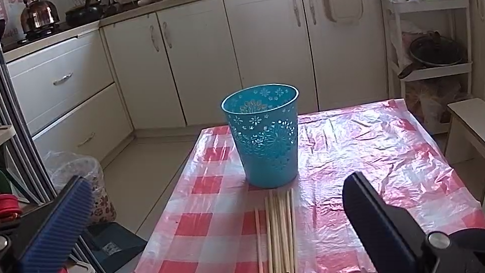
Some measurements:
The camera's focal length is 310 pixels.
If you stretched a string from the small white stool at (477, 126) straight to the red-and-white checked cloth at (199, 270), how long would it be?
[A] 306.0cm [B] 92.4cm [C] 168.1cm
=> B
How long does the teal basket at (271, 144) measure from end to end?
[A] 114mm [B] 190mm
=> B
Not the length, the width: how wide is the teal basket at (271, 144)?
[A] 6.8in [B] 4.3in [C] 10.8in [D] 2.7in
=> B
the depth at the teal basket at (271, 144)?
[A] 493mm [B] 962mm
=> A
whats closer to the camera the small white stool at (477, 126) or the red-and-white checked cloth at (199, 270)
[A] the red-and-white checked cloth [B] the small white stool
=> A
